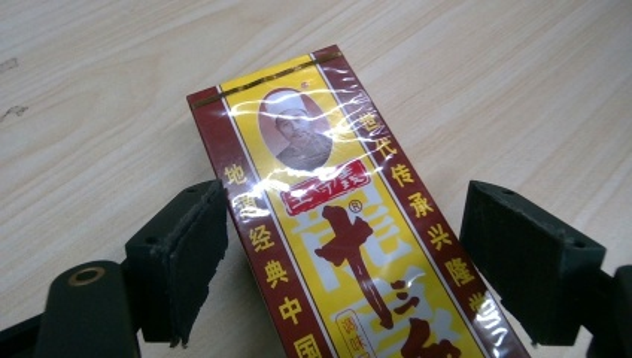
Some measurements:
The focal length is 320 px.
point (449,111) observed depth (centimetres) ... 14.3
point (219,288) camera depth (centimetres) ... 11.3
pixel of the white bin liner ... white bin liner not visible
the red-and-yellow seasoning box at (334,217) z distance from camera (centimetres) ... 9.8
